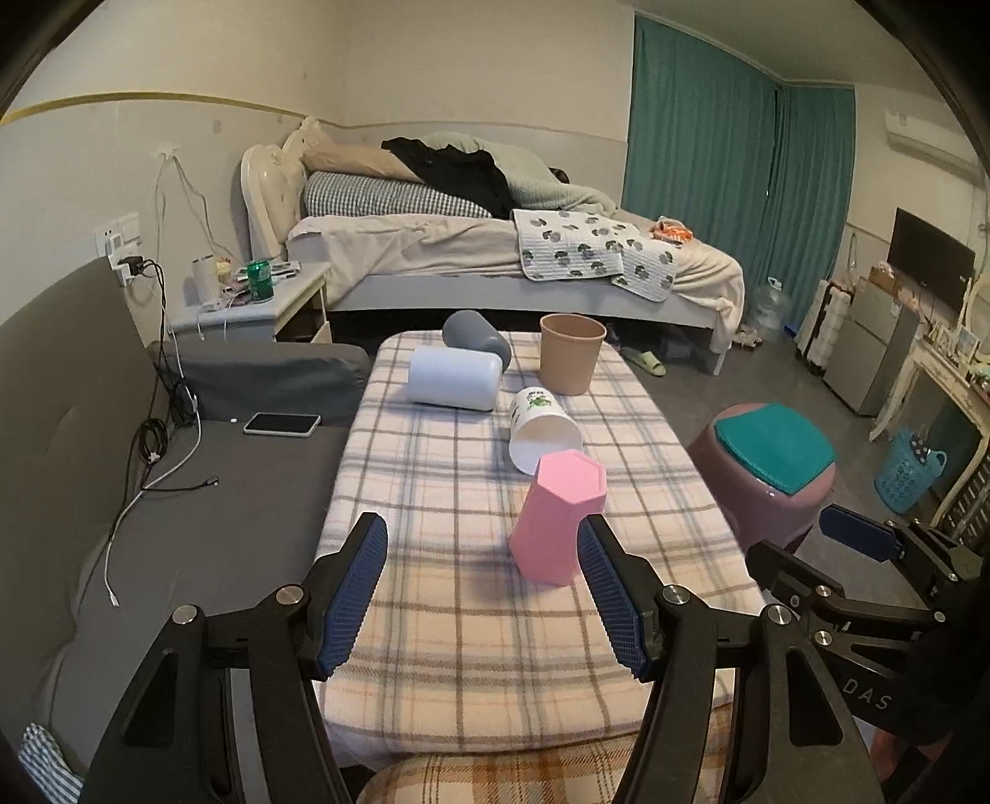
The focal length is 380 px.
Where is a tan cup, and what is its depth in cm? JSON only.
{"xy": [570, 361], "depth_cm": 47.8}
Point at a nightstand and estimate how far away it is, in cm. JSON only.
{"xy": [260, 310], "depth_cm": 83.7}
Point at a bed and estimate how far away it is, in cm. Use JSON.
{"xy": [495, 247], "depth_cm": 132.0}
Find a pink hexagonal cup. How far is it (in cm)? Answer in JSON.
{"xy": [557, 519], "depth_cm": 24.4}
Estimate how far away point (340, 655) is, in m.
0.069
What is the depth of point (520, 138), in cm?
214.2
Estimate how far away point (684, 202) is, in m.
2.458
